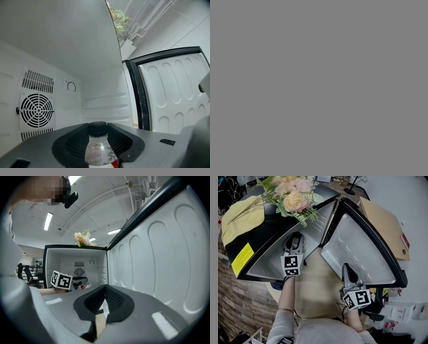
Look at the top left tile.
Of the white-walled black fridge at pixel column 103, row 106 and point column 117, row 48, the more remote from the camera is the white-walled black fridge at pixel column 103, row 106.
Of point column 99, row 47 and point column 129, row 100, the more remote from the camera is point column 129, row 100.
Of point column 155, row 100 and point column 47, row 119, the more remote from the camera is point column 155, row 100.
Of point column 129, row 78 and point column 46, row 63, the more remote from the camera is point column 129, row 78.
From point column 99, row 47 to the white-walled black fridge at pixel column 103, row 106 it is 192 millimetres.
A straight line from point column 129, row 78 to point column 117, row 48 would be 118 millimetres long.
